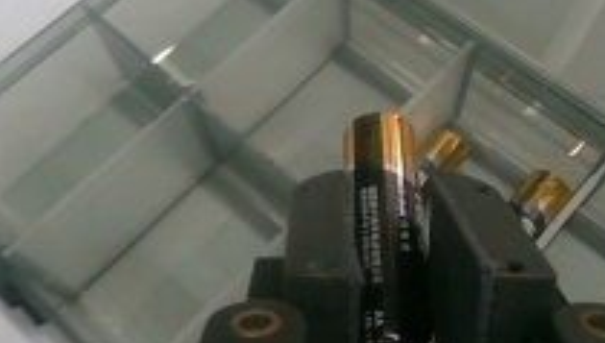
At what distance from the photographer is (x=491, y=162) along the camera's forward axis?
20.0 centimetres

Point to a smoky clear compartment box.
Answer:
[154, 142]

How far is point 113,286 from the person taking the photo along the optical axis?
19.2cm

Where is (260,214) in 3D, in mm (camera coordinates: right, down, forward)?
(-13, 14, 198)

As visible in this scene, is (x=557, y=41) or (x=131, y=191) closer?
(x=131, y=191)

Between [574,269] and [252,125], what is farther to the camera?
[252,125]

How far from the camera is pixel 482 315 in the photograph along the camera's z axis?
0.243 ft

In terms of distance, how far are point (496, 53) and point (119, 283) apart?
0.130 metres

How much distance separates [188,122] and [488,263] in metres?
0.121

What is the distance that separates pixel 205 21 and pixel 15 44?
0.236 ft

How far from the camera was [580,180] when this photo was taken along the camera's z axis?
7.67 inches

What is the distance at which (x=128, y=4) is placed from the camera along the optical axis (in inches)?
8.04

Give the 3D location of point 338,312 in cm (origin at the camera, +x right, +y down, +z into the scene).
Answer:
(0.5, 1.7, 7.6)

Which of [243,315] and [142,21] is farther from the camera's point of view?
[142,21]

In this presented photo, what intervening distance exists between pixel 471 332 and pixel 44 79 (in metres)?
0.162

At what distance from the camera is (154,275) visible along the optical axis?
0.633ft

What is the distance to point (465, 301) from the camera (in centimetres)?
8.0

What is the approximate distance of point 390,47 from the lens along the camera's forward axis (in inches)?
8.72
